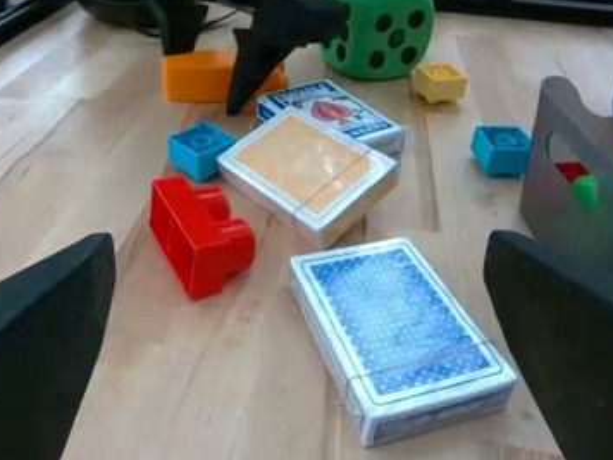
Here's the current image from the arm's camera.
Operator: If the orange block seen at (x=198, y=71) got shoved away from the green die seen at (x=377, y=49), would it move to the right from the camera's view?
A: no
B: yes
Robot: A
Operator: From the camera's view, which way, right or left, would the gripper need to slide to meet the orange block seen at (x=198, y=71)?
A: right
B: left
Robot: B
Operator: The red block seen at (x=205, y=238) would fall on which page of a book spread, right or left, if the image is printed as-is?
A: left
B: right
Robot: A
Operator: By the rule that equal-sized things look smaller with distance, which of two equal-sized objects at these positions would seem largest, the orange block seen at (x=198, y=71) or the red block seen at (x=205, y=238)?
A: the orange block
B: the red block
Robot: B
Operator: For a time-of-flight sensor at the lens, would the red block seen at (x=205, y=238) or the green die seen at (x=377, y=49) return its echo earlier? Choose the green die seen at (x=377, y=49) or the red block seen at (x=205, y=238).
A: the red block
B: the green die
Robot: A
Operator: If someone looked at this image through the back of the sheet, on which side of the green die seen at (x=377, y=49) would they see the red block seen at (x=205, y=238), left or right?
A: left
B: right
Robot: B
